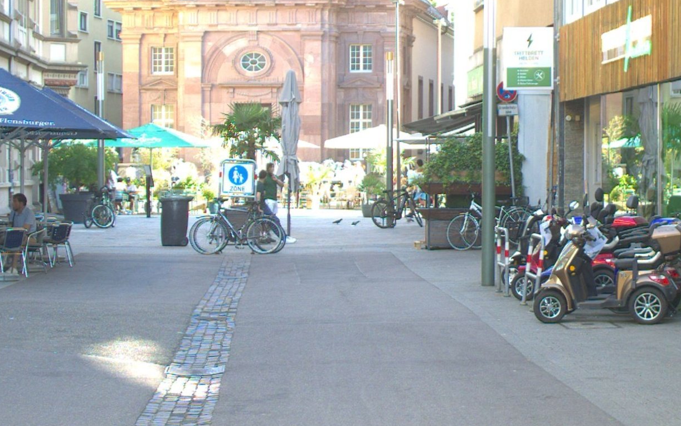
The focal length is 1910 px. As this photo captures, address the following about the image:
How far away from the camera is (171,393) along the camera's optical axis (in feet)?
48.0

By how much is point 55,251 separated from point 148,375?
17.3 m

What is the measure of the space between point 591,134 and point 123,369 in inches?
642

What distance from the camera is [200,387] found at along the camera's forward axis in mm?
15261

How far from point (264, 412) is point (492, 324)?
680 cm

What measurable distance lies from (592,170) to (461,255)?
411 centimetres

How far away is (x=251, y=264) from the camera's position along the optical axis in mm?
33910

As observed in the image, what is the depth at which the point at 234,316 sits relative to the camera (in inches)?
842

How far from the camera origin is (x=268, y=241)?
3660cm

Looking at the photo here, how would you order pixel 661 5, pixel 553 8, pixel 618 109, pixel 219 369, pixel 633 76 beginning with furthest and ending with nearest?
1. pixel 553 8
2. pixel 618 109
3. pixel 633 76
4. pixel 661 5
5. pixel 219 369

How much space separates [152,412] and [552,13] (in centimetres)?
2260

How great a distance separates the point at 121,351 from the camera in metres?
17.4

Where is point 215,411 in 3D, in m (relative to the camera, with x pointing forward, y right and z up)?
(13.50, -0.88, -1.39)

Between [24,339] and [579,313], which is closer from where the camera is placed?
[24,339]

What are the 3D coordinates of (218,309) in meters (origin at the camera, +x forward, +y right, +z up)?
(22.33, -1.42, -1.12)

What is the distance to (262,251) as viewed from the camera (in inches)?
1454

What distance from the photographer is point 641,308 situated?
19.6m

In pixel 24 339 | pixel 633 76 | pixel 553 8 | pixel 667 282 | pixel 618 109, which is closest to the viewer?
pixel 24 339

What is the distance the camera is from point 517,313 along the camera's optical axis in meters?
21.3

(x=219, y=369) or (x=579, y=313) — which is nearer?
(x=219, y=369)

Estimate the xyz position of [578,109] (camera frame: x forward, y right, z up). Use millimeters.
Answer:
(31114, 3889, 1674)

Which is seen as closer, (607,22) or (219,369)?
(219,369)

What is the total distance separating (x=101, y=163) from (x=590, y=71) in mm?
25631
